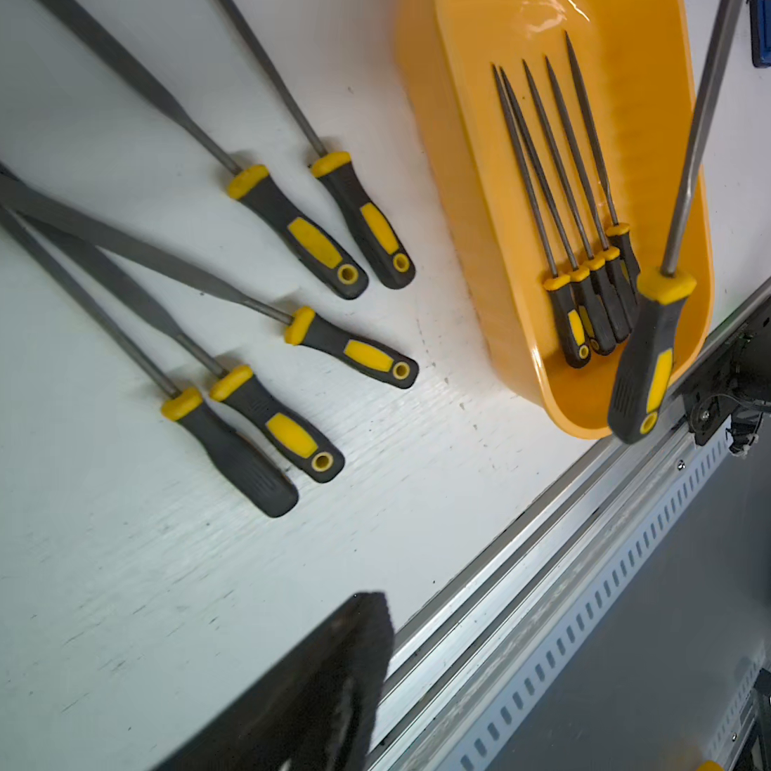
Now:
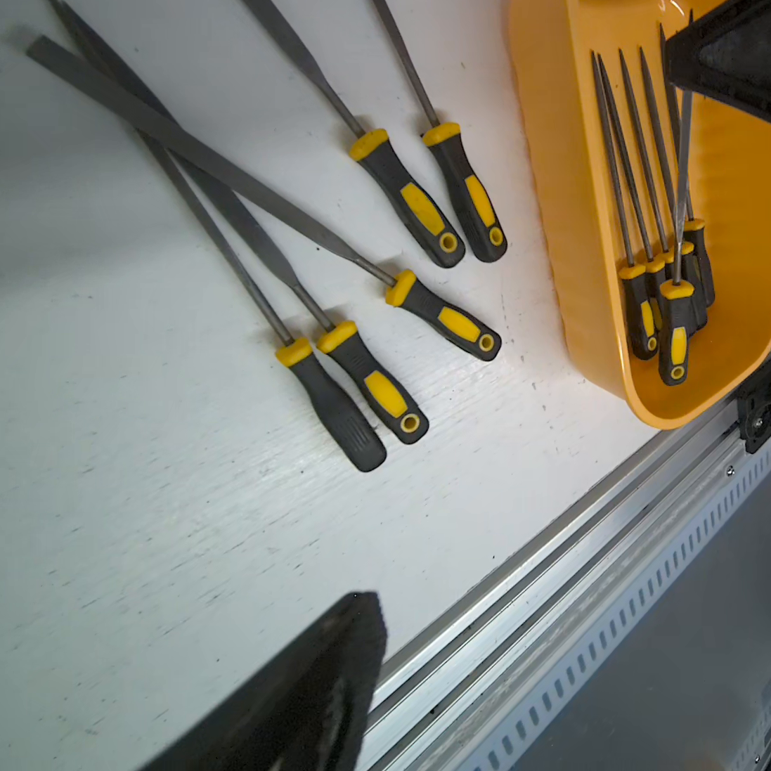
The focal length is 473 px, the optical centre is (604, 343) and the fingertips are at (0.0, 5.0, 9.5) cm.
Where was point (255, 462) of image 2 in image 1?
[151, 521]
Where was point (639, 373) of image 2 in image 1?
[569, 384]
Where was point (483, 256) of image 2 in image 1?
[390, 283]
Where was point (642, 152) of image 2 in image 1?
[557, 162]
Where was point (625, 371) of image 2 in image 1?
[543, 387]
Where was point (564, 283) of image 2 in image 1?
[480, 301]
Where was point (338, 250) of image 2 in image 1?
[223, 294]
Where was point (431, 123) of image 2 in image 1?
[318, 153]
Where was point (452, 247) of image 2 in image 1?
[352, 278]
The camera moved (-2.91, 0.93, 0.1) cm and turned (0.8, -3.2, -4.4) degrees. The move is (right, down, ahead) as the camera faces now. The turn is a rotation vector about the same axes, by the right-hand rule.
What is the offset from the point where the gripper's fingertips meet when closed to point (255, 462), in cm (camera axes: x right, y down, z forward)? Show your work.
Match in image 1: (151, 521)
Lens distortion: small
With the camera's turn undone = (151, 521) rotated by (-0.8, 3.2, 4.4) degrees = (185, 487)
Disparity in x = 185 - 255 = -70 px
Pixels from centre = 185 - 604 = -419 px
Depth = (focal length · move right - pixels from centre · move ahead) / disparity = (473 · (-2.91) - (-419) · 0.1) / (-70) = (-1376.43 - (-41.9)) / (-70) = -1334.53 / (-70) = 19.1 cm
Right of the camera ≈ -14.1 cm
Down from the camera ≈ 4.5 cm
From the fingertips = (right, down, depth) - fingertips = (-14.1, 4.5, 19.1) - (0.0, 5.0, 9.5) = (-14.1, -0.5, 9.6) cm
Between the fingers? no
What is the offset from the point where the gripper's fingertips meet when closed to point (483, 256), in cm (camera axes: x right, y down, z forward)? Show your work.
Match in image 1: (390, 283)
Lens distortion: small
With the camera's turn undone = (390, 283) rotated by (-0.8, 3.2, 4.4) degrees = (426, 276)
Disparity in x = 426 - 483 = -57 px
Pixels from centre = 426 - 604 = -178 px
Depth = (focal length · move right - pixels from centre · move ahead) / disparity = (473 · (-2.91) - (-178) · 0.1) / (-57) = (-1376.43 - (-17.8)) / (-57) = -1358.63 / (-57) = 23.8 cm
Right of the camera ≈ -6.1 cm
Down from the camera ≈ -4.1 cm
From the fingertips = (right, down, depth) - fingertips = (-6.1, -4.1, 23.8) - (0.0, 5.0, 9.5) = (-6.1, -9.1, 14.3) cm
Between the fingers? no
